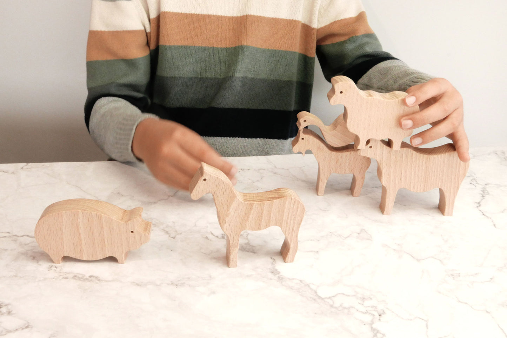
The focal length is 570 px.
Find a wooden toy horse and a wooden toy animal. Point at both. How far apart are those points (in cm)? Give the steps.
Wooden toy horse: at (249, 210), depth ≈ 60.6 cm
Wooden toy animal: at (91, 230), depth ≈ 60.1 cm
Gap in the image plane ≈ 16.8 cm
Depth gap = 60.6 - 60.1 = 0.5 cm
Total distance = sqrt(gap in the image plane^2 + depth gap^2) = sqrt(16.8^2 + 0.5^2) = 16.8 cm
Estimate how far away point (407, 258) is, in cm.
64.2
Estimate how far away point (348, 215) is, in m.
0.718
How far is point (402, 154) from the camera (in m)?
0.716
